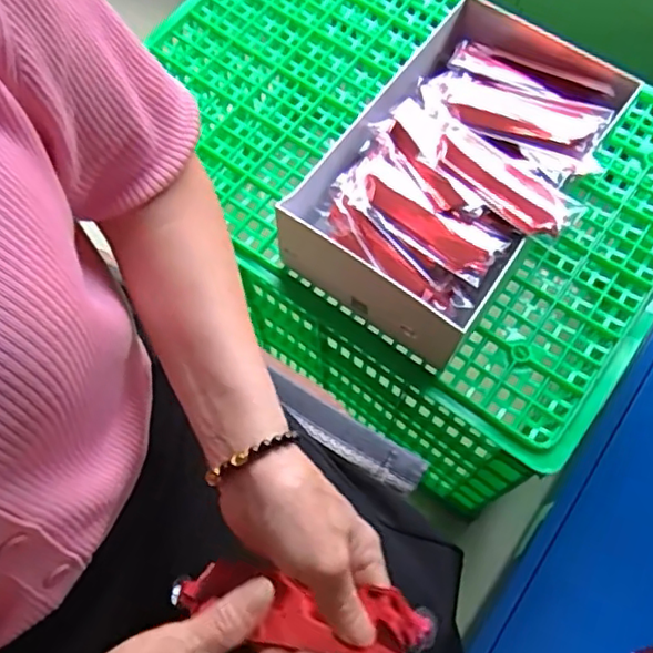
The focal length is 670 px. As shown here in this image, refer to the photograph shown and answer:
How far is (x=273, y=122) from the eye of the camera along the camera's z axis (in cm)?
77.4

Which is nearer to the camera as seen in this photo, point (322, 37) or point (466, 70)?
point (466, 70)

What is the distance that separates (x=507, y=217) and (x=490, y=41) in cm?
22.1

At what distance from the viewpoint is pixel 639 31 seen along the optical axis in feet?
3.743

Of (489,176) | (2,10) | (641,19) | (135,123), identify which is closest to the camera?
(2,10)

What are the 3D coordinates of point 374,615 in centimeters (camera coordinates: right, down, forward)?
(2.5, 15.0, 35.1)

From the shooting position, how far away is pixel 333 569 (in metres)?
0.325

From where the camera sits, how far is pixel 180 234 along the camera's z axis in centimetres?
36.5

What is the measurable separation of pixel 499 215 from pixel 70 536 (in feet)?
1.423

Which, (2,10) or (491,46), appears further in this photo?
(491,46)

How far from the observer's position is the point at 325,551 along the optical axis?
326 mm

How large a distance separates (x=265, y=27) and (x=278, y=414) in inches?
24.93

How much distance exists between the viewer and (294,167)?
74.6 cm

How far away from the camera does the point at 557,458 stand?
0.625m

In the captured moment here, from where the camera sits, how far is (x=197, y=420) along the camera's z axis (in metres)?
0.358

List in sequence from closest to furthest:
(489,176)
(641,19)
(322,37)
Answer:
1. (489,176)
2. (322,37)
3. (641,19)

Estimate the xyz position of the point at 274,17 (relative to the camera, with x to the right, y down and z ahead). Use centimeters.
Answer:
(-6.5, -38.7, 83.3)

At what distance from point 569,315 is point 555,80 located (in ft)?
0.757

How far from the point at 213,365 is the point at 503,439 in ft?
1.201

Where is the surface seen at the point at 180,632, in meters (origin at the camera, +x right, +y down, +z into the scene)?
(-0.070, 0.147, 0.323)

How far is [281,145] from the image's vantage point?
2.497ft

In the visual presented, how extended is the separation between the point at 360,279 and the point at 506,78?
10.26 inches

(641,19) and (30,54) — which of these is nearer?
(30,54)
